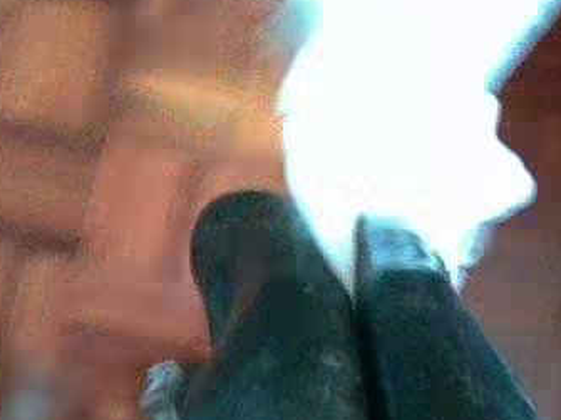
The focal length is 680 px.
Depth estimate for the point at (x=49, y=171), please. 65.9 cm
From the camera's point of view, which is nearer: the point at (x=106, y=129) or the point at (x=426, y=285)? the point at (x=426, y=285)
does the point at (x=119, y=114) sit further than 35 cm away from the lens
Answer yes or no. yes
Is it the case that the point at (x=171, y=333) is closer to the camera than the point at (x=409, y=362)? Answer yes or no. no
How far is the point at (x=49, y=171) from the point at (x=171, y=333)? 19.3 cm
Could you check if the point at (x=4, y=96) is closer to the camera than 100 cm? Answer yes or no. yes
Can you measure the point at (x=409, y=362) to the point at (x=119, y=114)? 63.1 cm
